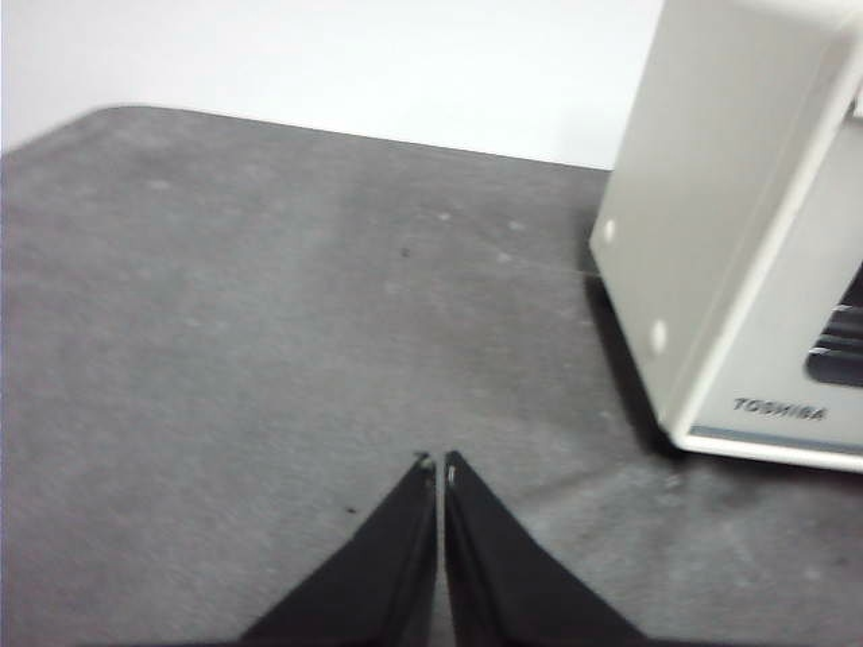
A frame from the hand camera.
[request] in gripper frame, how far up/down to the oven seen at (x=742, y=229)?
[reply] Up by 2.3 centimetres
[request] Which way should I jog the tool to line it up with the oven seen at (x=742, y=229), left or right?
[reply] Right
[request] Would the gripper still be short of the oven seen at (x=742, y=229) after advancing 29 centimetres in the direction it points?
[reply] No
